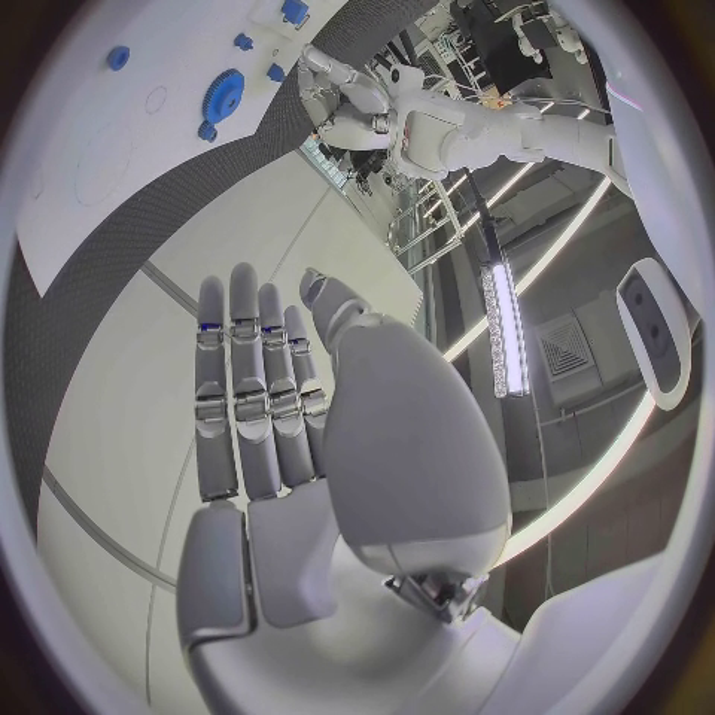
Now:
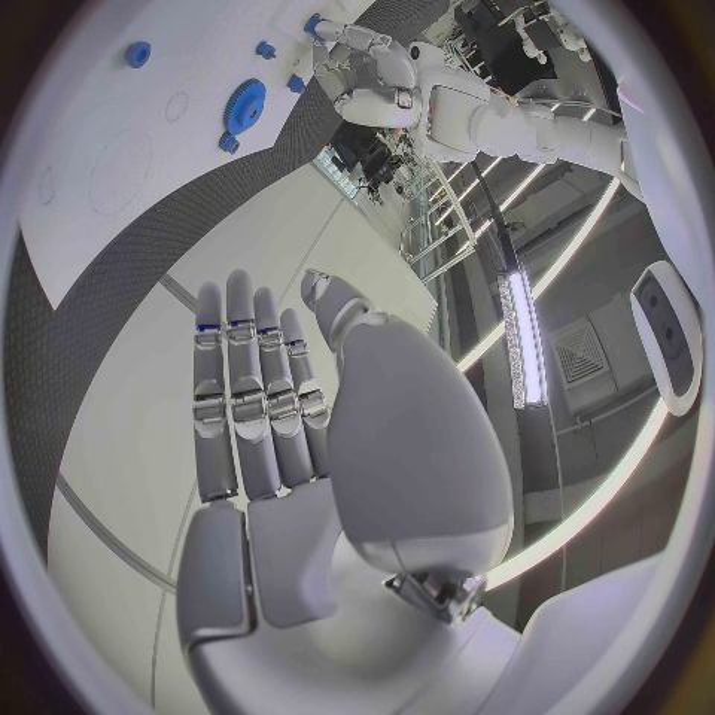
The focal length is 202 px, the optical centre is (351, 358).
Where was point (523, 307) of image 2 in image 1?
[506, 300]
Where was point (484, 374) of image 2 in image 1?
[470, 365]
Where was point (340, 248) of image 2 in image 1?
[326, 237]
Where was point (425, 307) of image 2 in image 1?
[411, 298]
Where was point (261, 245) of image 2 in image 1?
[246, 233]
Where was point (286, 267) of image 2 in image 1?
[271, 256]
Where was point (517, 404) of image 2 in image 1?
[498, 393]
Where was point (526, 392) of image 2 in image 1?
[508, 382]
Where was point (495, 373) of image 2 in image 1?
[480, 364]
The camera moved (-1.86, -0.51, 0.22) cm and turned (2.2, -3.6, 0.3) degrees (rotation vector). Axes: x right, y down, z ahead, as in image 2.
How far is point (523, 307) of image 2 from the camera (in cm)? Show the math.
Match in image 1: (506, 300)
Lens distortion: too large to triangulate
Depth by eye ~ 52.3 cm
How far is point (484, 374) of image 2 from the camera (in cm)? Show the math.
Match in image 1: (470, 365)
Lens distortion: too large to triangulate
Depth by eye ~ 244.5 cm
